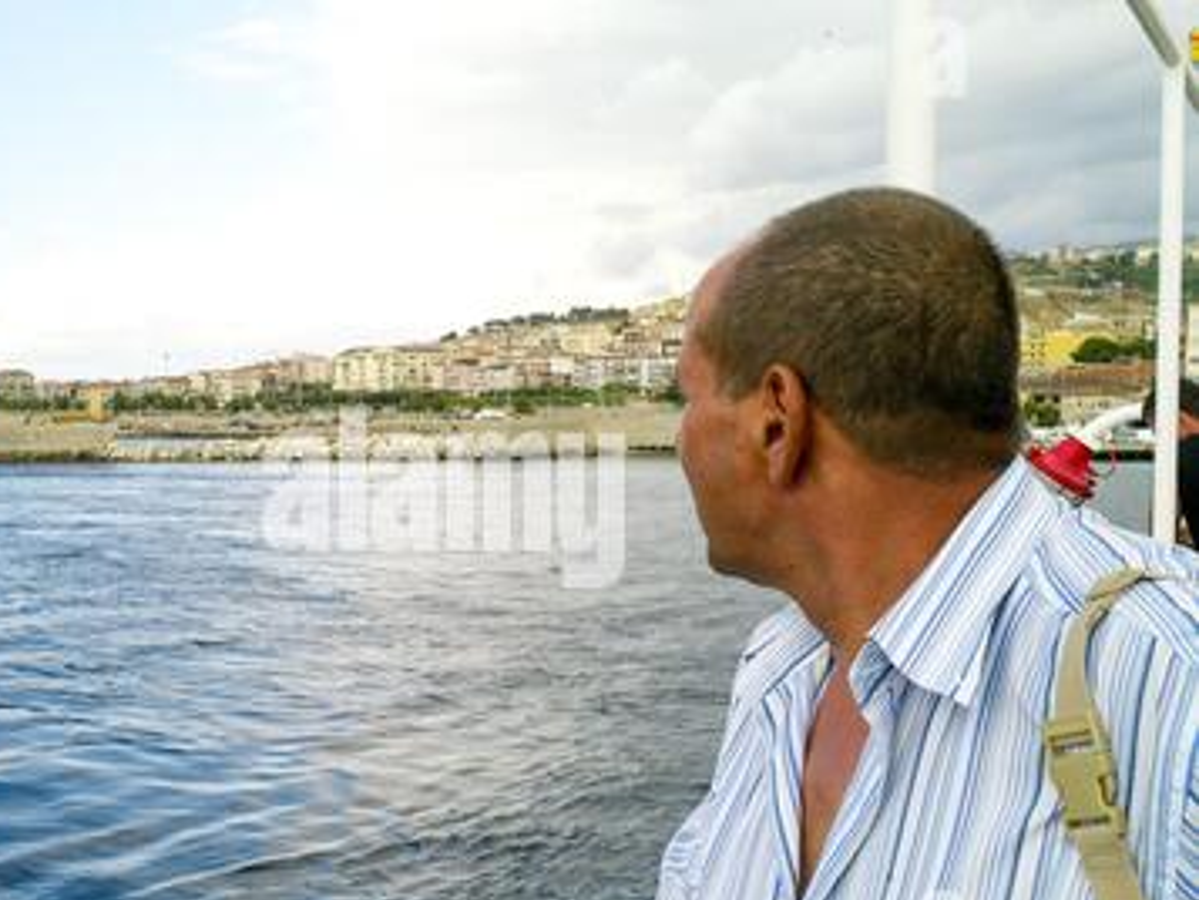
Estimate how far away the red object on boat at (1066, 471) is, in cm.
219.7
